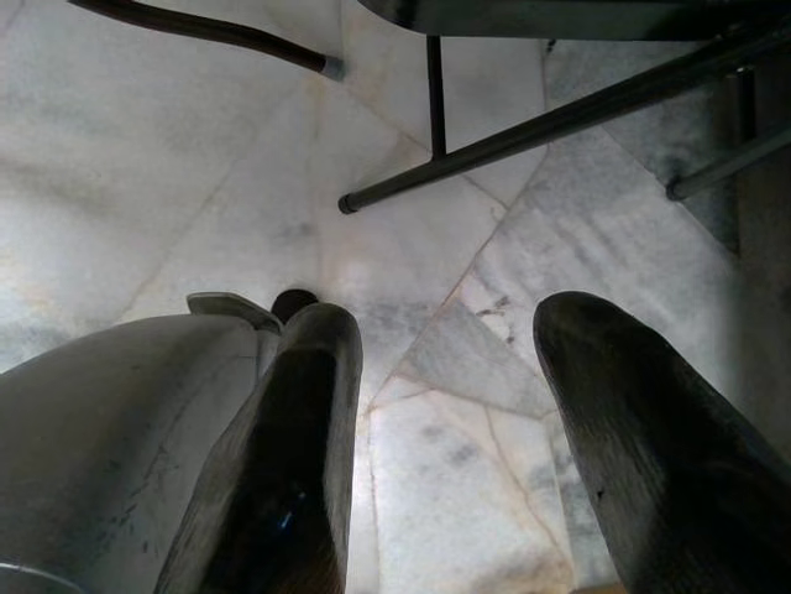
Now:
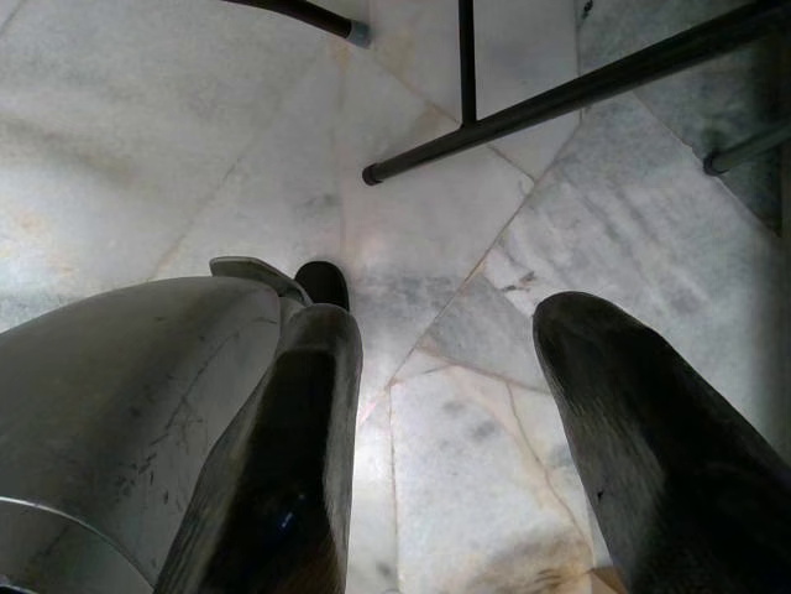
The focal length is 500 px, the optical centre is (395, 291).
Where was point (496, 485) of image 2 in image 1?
[476, 509]
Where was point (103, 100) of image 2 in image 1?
[79, 133]
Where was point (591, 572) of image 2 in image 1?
[573, 593]
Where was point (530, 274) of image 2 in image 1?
[504, 298]
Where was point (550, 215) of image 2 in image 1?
[522, 241]
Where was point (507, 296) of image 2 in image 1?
[482, 320]
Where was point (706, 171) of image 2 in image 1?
[668, 197]
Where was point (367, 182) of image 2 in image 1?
[343, 211]
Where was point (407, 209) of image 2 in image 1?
[382, 237]
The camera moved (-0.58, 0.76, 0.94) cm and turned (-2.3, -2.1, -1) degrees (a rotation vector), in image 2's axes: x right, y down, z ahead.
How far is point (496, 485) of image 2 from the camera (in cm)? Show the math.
Same point in image 1: (476, 509)
Lens distortion: small
Corrected for the turn = (476, 509) rotated by (2.3, 2.1, 1) degrees = (490, 488)
Parallax in x = 490 - 496 = -6 px, too small to triangulate
Estimated depth ≈ 65.8 cm
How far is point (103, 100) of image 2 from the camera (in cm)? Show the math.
Same point in image 1: (79, 133)
Lens distortion: small
Corrected for the turn = (79, 133) rotated by (2.3, 2.1, 1) degrees = (103, 109)
Parallax in y = 109 - 100 = 9 px, too small to triangulate
Estimated depth ≈ 60.7 cm
